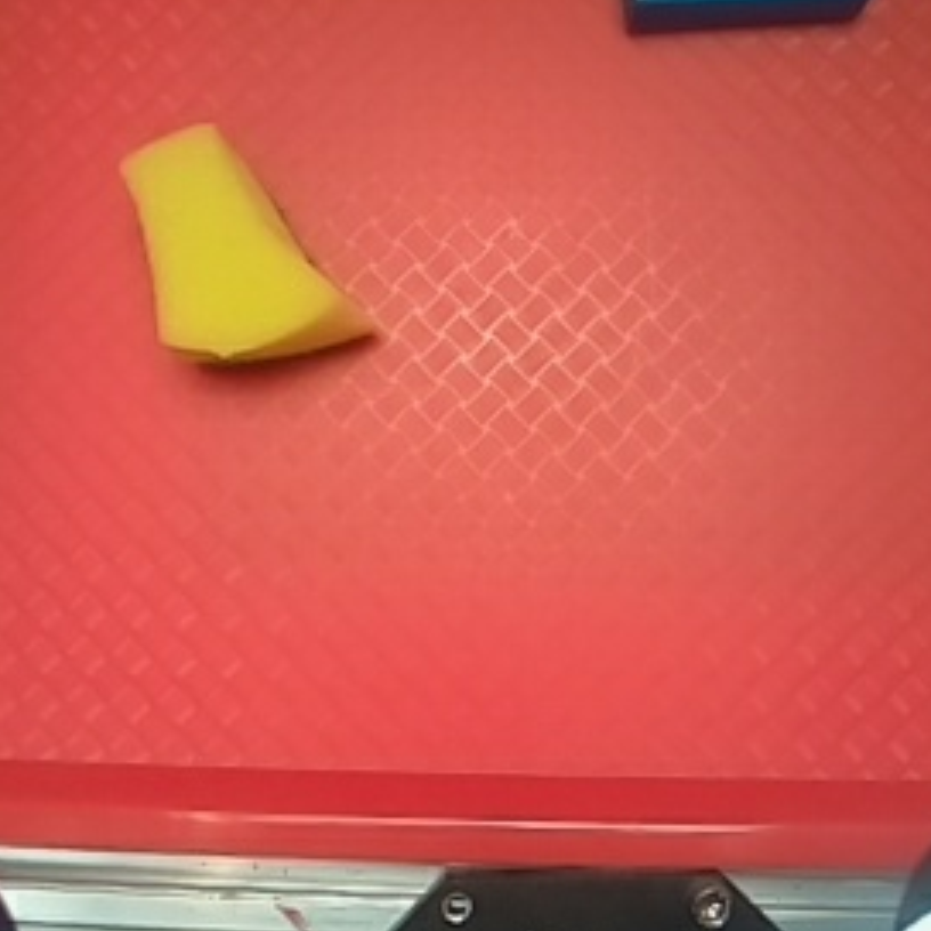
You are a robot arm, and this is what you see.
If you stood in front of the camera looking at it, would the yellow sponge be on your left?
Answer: no
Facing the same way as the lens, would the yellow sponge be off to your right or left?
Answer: left
